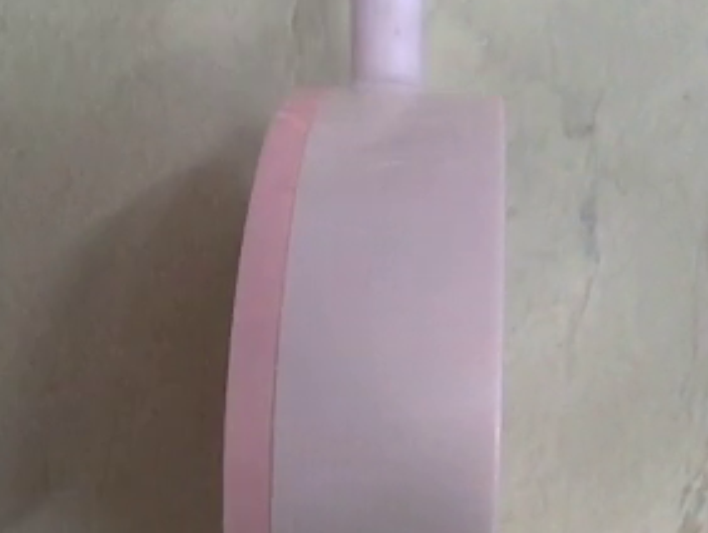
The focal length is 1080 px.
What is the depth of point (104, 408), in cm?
16.9
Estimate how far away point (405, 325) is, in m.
0.109
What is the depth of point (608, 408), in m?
0.275
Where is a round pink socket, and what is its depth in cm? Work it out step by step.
Position in the image: (367, 305)
Endpoints: (224, 447), (495, 456)
Span in the image = sqrt((495 - 224)^2 + (456 - 447)^2) = 271 px
Real span: about 2.7 cm
Depth = focal length * real span / span in the image = 1080 * 2.7 / 271 = 10.8 cm
